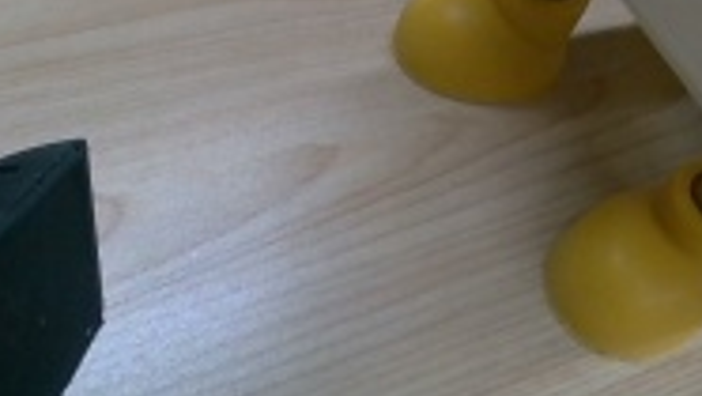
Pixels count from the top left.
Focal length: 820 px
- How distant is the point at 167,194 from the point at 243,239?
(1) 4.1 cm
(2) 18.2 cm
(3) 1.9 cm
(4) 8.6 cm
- 3
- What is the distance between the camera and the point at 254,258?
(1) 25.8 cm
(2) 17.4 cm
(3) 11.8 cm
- 2
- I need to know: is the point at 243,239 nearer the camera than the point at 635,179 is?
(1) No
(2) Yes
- 2
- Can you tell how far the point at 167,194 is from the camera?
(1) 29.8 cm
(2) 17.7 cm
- 2
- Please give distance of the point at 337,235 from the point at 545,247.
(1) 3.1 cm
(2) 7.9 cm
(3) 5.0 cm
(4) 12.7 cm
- 3
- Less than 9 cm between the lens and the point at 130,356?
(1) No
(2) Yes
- 1
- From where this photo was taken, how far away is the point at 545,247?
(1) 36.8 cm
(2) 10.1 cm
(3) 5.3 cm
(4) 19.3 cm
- 4
